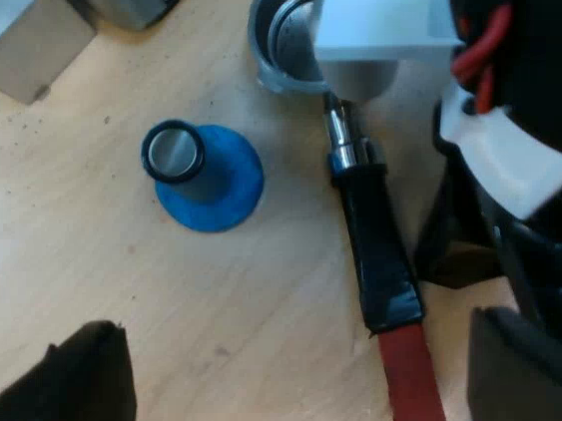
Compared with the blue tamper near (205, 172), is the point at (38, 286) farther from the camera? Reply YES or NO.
YES.

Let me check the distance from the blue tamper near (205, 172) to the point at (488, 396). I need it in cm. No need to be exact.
Roughly 14 cm in a straight line.

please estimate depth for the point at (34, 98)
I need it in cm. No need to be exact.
Maybe 30 cm.

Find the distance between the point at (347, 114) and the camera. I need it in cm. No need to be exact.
Looks like 26 cm.

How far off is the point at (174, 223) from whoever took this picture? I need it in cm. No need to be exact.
Roughly 29 cm.

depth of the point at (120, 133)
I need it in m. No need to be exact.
Close to 0.30 m.

